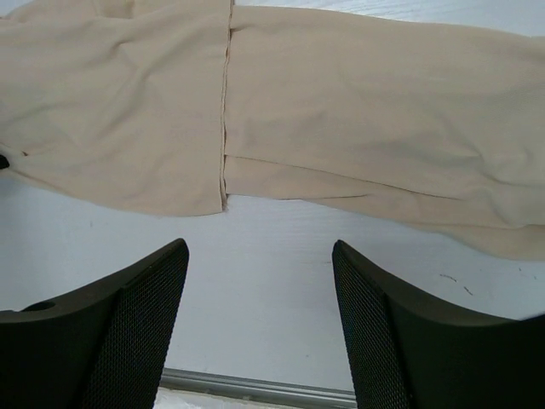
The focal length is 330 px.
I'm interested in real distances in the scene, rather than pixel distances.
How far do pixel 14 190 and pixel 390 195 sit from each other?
0.48 m

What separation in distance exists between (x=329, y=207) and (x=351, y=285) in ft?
0.72

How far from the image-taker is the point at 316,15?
0.963ft

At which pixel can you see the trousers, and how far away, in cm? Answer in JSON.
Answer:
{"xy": [341, 112], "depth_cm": 29.1}

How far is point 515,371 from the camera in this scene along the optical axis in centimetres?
4.3

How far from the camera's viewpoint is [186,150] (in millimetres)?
343

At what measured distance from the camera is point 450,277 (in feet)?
1.03

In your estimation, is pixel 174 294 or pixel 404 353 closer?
pixel 404 353

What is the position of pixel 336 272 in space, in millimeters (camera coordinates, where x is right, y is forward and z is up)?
(27, 141, -26)

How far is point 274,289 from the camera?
0.37m

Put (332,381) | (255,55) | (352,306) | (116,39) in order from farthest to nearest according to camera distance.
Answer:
(332,381)
(116,39)
(255,55)
(352,306)

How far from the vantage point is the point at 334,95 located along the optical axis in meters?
0.29

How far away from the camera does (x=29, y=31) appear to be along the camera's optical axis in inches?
14.85

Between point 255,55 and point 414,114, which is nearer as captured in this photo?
point 414,114

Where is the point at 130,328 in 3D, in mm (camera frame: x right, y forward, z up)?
(-39, 91, -33)

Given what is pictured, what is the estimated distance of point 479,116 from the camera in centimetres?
26.1

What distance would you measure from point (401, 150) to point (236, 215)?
0.18 metres

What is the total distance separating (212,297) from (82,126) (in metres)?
0.25
